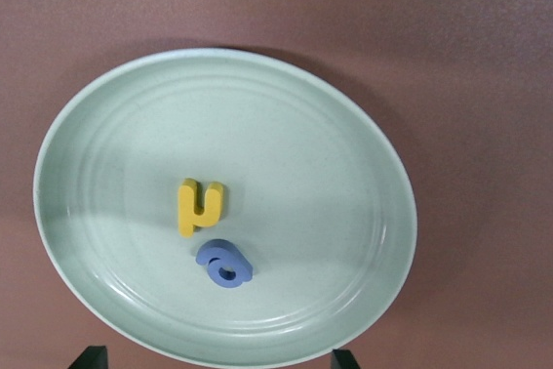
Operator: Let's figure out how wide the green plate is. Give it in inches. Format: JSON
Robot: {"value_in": 7.5}
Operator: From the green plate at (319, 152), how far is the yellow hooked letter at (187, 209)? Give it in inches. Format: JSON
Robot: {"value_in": 2.9}
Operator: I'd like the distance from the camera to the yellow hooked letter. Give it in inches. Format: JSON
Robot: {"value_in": 8.0}
